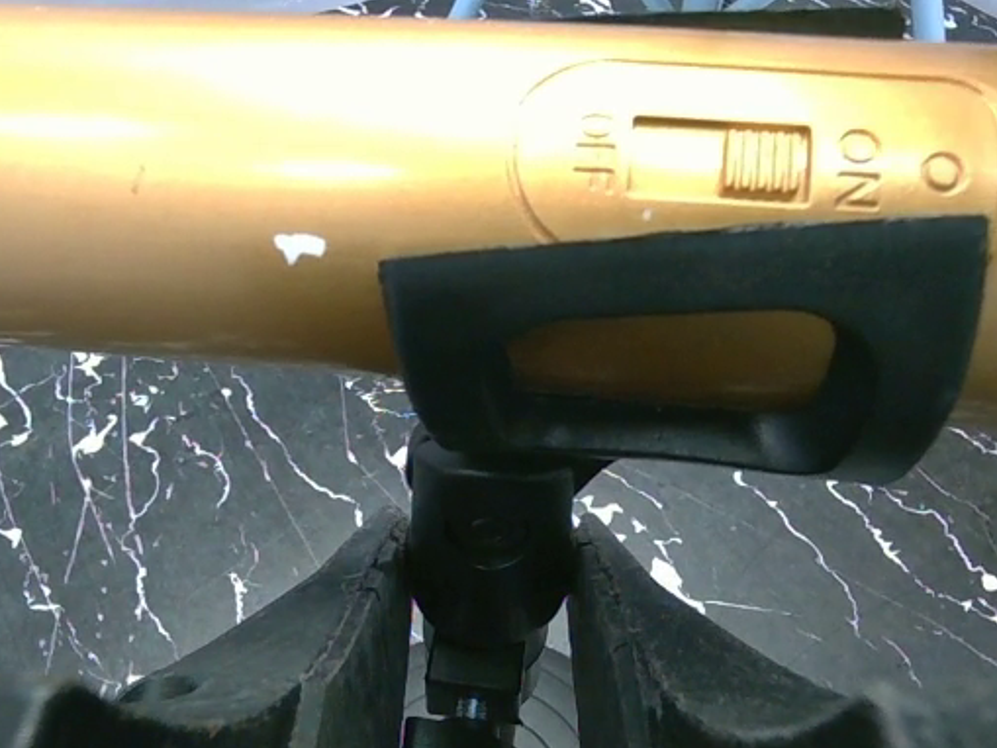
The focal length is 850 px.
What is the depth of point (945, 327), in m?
0.062
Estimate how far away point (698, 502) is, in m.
0.328
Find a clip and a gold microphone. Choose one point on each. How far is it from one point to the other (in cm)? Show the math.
Clip: pixel (688, 341), depth ≈ 6.8 cm
Gold microphone: pixel (277, 165), depth ≈ 6.5 cm
Offset across the image ≈ 3.5 cm
Depth offset = 6.8 − 6.5 = 0.3 cm
Total distance = √(offset across the image² + depth offset²) = √(3.5² + 0.3²) = 3.5 cm
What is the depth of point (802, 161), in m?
0.063
